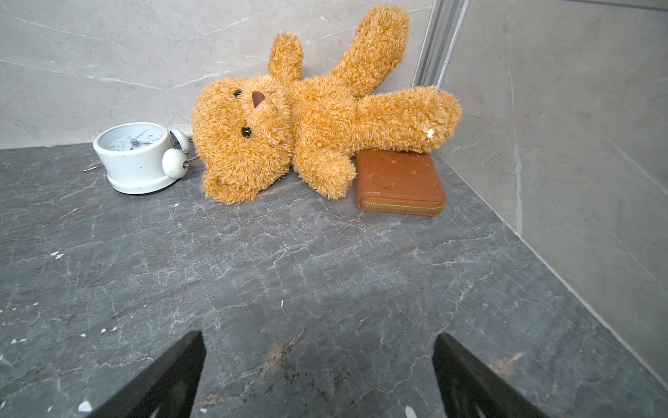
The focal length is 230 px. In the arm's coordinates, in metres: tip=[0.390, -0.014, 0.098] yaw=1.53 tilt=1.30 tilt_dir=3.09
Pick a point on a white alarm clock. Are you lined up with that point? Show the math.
White alarm clock: at (140, 157)
Spot straight below the gripper: (318, 399)
Offset right in the picture ≈ -0.200 m
Offset up in the picture ≈ 0.189 m
Picture right, in the arm's axes = (cos(yaw), sin(yaw)) = (cos(1.53), sin(1.53)) = (0.041, 0.999)
Picture up, in the arm's axes = (-sin(yaw), cos(yaw)) = (-0.999, 0.041)
Move = offset right · picture right + offset up · picture up = -0.200 · (0.041, 0.999) + 0.189 · (-0.999, 0.041) = (-0.197, -0.192) m
Target = tip + move = (0.390, -0.014) + (-0.197, -0.192) = (0.193, -0.206) m
Distance to move = √((-0.197)² + (-0.192)²) = 0.275 m
Lined up (within 0.02 m)? 0.275 ≥ 0.02, so no
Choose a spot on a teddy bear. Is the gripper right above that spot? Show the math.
Teddy bear: at (270, 122)
Spot straight below the gripper: (318, 399)
Offset right in the picture ≈ -0.056 m
Offset up in the picture ≈ 0.204 m
Picture right, in the arm's axes = (cos(yaw), sin(yaw)) = (cos(1.53), sin(1.53)) = (0.041, 0.999)
Picture up, in the arm's axes = (-sin(yaw), cos(yaw)) = (-0.999, 0.041)
Move = offset right · picture right + offset up · picture up = -0.056 · (0.041, 0.999) + 0.204 · (-0.999, 0.041) = (-0.206, -0.048) m
Target = tip + move = (0.390, -0.014) + (-0.206, -0.048) = (0.184, -0.062) m
Distance to move = √((-0.206)² + (-0.048)²) = 0.212 m
Lined up (within 0.02 m)? 0.212 ≥ 0.02, so no
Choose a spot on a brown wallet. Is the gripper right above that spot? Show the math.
Brown wallet: at (400, 186)
Spot straight below the gripper: (318, 399)
Offset right in the picture ≈ 0.093 m
Offset up in the picture ≈ 0.185 m
Picture right, in the arm's axes = (cos(yaw), sin(yaw)) = (cos(1.53), sin(1.53)) = (0.041, 0.999)
Picture up, in the arm's axes = (-sin(yaw), cos(yaw)) = (-0.999, 0.041)
Move = offset right · picture right + offset up · picture up = 0.093 · (0.041, 0.999) + 0.185 · (-0.999, 0.041) = (-0.181, 0.100) m
Target = tip + move = (0.390, -0.014) + (-0.181, 0.100) = (0.209, 0.086) m
Distance to move = √((-0.181)² + 0.100²) = 0.207 m
Lined up (within 0.02 m)? 0.207 ≥ 0.02, so no
